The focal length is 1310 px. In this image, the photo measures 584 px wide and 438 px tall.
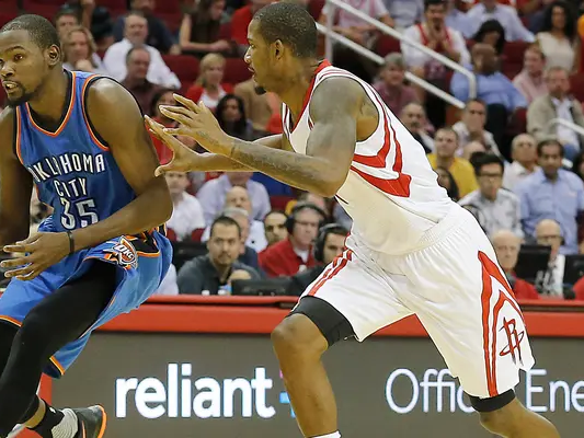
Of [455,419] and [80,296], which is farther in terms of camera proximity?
[455,419]

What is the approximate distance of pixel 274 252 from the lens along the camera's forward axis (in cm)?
940

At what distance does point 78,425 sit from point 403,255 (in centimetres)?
151

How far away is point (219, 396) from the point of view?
6959 millimetres

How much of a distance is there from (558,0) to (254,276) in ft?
24.6

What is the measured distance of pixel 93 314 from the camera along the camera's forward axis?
4859mm

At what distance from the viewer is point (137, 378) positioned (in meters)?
6.84

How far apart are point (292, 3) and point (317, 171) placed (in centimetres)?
77

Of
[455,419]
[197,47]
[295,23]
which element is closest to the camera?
[295,23]

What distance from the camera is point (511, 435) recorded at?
16.7 ft

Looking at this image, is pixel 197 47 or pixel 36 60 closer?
pixel 36 60

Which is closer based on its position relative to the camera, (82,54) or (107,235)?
(107,235)

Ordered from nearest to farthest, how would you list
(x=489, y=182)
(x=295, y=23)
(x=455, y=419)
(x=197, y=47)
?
(x=295, y=23) → (x=455, y=419) → (x=489, y=182) → (x=197, y=47)

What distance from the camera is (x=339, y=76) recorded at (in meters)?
4.67

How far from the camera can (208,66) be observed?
11.9 metres

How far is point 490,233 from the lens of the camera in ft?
34.2

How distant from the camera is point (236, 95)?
1151 cm

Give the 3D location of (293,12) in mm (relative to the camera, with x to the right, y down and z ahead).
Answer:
(4, -736, 4669)

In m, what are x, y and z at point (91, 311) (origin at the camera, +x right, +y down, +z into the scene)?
(-0.74, 0.34, 4.84)

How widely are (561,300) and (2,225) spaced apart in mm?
3614

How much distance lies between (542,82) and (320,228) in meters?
5.71

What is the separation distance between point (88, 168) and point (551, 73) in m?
9.15

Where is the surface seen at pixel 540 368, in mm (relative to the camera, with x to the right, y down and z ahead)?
(1394, 839, 7415)
